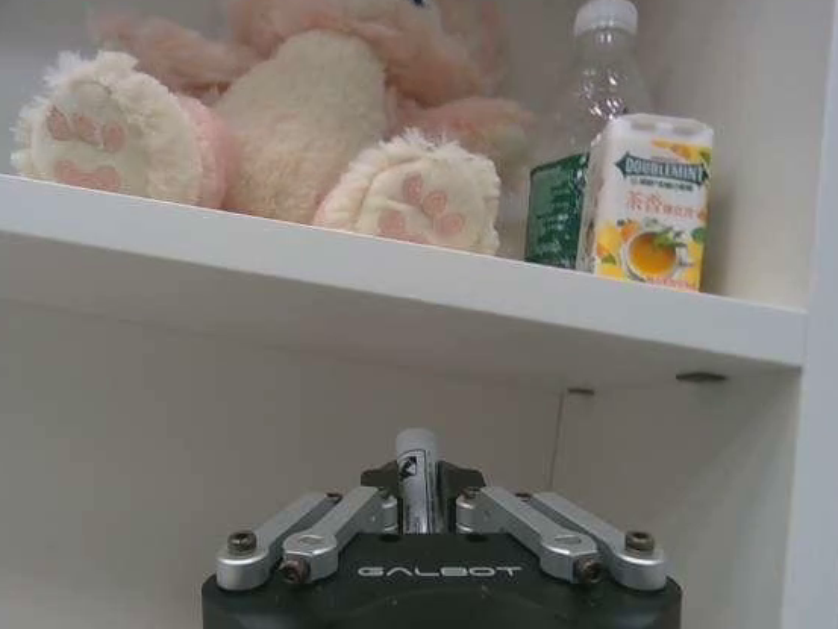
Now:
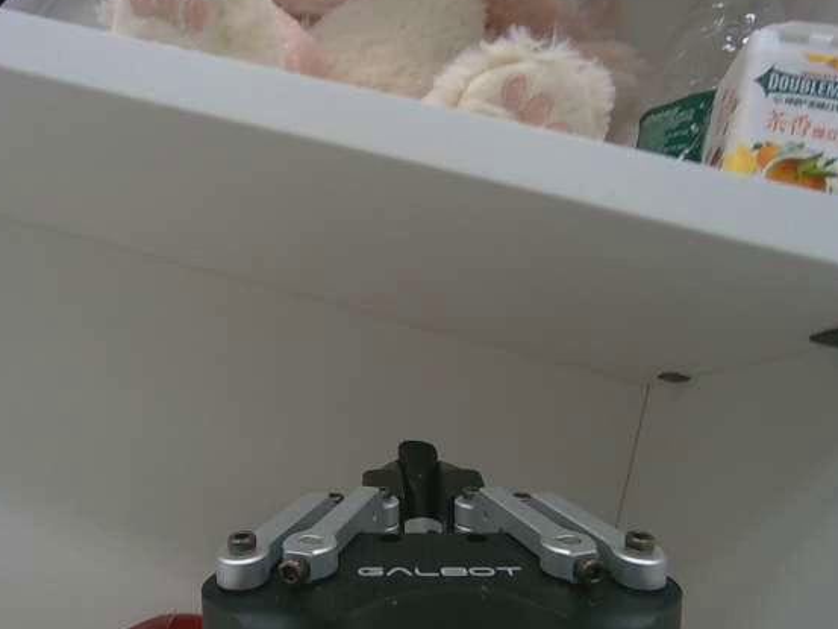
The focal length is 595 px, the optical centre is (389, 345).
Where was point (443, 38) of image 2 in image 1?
[346, 106]
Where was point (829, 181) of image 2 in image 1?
[678, 250]
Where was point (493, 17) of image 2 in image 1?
[391, 76]
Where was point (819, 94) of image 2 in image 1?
[665, 175]
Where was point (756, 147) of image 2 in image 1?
[620, 223]
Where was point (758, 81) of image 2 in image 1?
[617, 165]
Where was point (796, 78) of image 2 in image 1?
[647, 161]
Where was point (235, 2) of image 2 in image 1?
[151, 127]
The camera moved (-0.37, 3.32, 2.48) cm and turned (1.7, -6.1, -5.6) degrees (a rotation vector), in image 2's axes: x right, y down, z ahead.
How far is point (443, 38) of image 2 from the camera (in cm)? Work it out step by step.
In image 1: (346, 106)
Lens distortion: small
With the camera's turn undone = (346, 106) rotated by (-1.7, 6.1, 5.6) degrees = (432, 126)
Parallax in y = 126 - 38 = 88 px
Pixels from centre = 126 - 345 = -219 px
Depth = (focal length * move down - pixels from centre * move ahead) / parallax = (595 * 3.32 - (-219) * 2.48) / 88 = (1975.4 - (-543.12)) / 88 = 2518.52 / 88 = 28.6 cm
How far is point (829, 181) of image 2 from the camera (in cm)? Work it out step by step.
In image 1: (678, 250)
Lens distortion: small
With the camera's turn undone = (678, 250) rotated by (-1.7, 6.1, 5.6) degrees = (767, 296)
Parallax in y = 296 - 181 = 115 px
Pixels from centre = 296 - 345 = -49 px
Depth = (focal length * move down - pixels from centre * move ahead) / parallax = (595 * 3.32 - (-49) * 2.48) / 115 = (1975.4 - (-121.52)) / 115 = 2096.92 / 115 = 18.2 cm
